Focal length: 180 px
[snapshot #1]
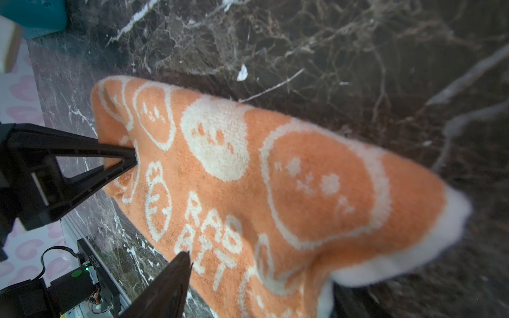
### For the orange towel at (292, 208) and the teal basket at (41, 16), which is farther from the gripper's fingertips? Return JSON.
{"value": "teal basket"}

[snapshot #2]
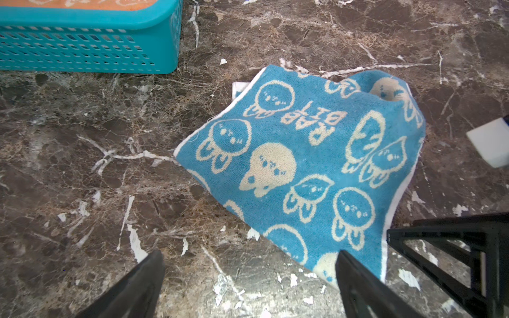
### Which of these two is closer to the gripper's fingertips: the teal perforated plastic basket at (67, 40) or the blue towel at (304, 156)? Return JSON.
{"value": "blue towel"}

